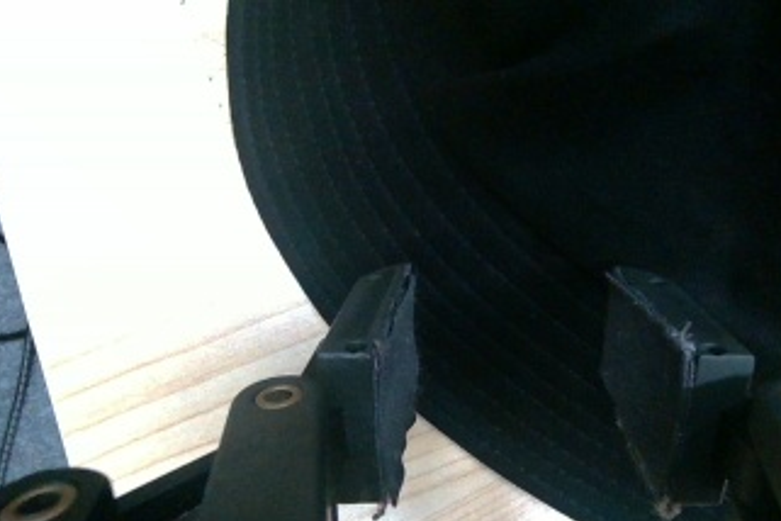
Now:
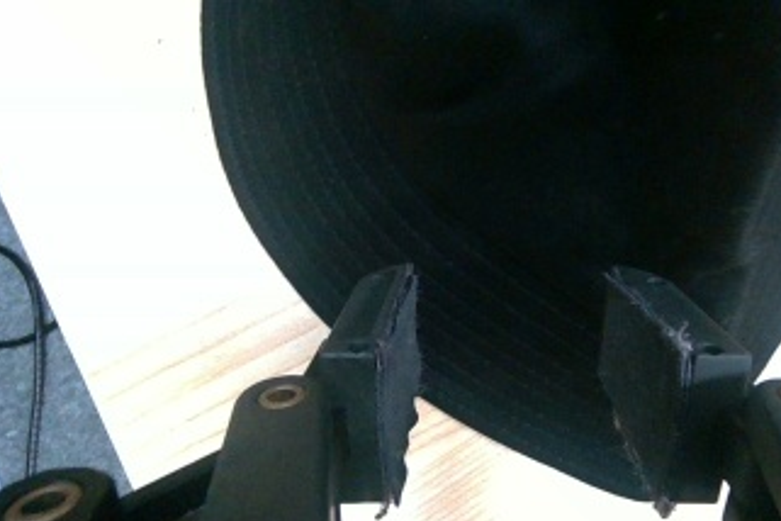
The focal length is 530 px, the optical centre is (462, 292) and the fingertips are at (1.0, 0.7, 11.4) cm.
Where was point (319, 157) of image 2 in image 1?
[347, 134]
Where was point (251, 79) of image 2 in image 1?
[279, 45]
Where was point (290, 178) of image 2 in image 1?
[310, 158]
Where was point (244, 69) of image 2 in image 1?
[272, 35]
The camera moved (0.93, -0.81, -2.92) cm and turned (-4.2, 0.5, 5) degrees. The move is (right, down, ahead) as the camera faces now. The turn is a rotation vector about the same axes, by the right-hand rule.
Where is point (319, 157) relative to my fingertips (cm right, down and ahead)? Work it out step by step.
Match in image 1: (347, 134)
Lens distortion: small
Without the rotation = (347, 134) rotated by (4.2, -0.5, -5) degrees = (324, 102)
Shift in y = 102 - 157 = -55 px
Pixels from centre = 102 - 292 = -190 px
Depth = (focal length * move down - pixels from centre * move ahead) / shift = (530 * (-0.81) - (-190) * (-2.92)) / (-55) = (-429.3 - 554.8) / (-55) = -984.1 / (-55) = 17.9 cm
Right of the camera = (x - centre x) * depth / focal length = (319 - 462) * 17.9 / 530 = -4.8 cm
Down from the camera = (y - centre y) * depth / focal length = (157 - 292) * 17.9 / 530 = -4.6 cm
Offset = (right, down, depth) - fingertips = (-4.8, -4.6, 17.9) - (1.0, 0.7, 11.4) = (-5.8, -5.3, 6.5) cm
If I closed now, would that point be between the fingertips? no
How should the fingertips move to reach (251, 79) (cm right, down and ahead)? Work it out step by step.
Match in image 1: (279, 45)
Lens distortion: small
Without the rotation = (279, 45) rotated by (4.2, -0.5, -5) degrees = (243, 13)
Shift in y = 13 - 79 = -66 px
Pixels from centre = 13 - 292 = -279 px
Depth = (focal length * move down - pixels from centre * move ahead) / shift = (530 * (-0.81) - (-279) * (-2.92)) / (-66) = (-429.3 - 814.68) / (-66) = -1243.98 / (-66) = 18.8 cm
Right of the camera = (x - centre x) * depth / focal length = (251 - 462) * 18.8 / 530 = -7.5 cm
Down from the camera = (y - centre y) * depth / focal length = (79 - 292) * 18.8 / 530 = -7.6 cm
Offset = (right, down, depth) - fingertips = (-7.5, -7.6, 18.8) - (1.0, 0.7, 11.4) = (-8.5, -8.3, 7.4) cm
If I closed now, would that point be between the fingertips? no
